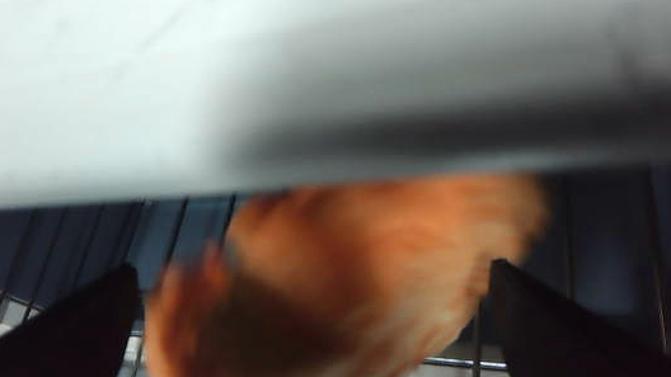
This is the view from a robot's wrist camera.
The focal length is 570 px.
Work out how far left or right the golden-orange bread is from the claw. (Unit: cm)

right: 0.7 centimetres

